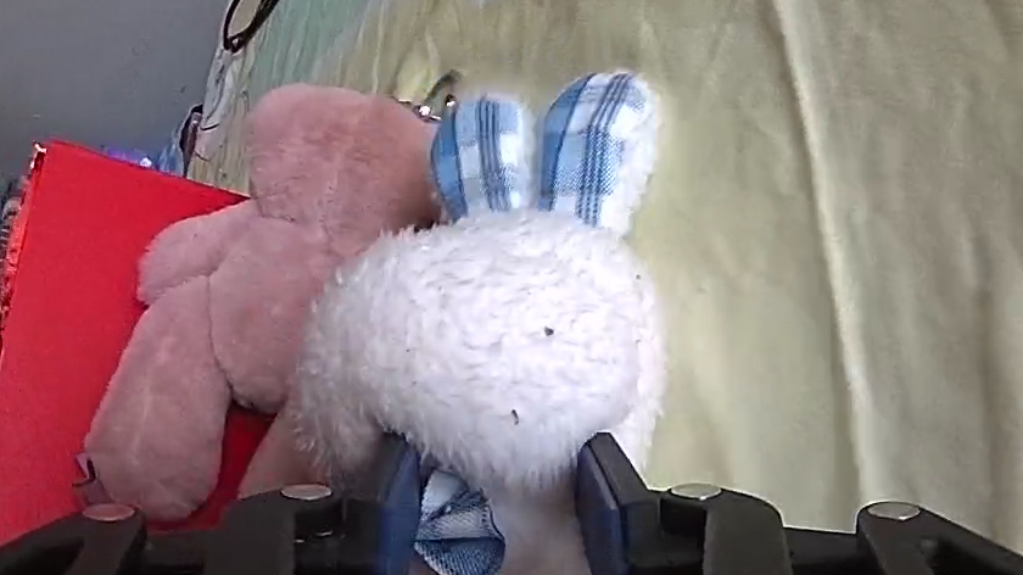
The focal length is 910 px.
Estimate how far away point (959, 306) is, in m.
0.137
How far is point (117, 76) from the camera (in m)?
0.897
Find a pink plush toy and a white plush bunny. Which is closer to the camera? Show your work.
Pink plush toy: at (340, 167), depth: about 28.1 cm
White plush bunny: at (496, 338), depth: about 13.7 cm
Depths: 13.7 < 28.1
Closer to the camera: white plush bunny
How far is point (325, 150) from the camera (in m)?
0.281
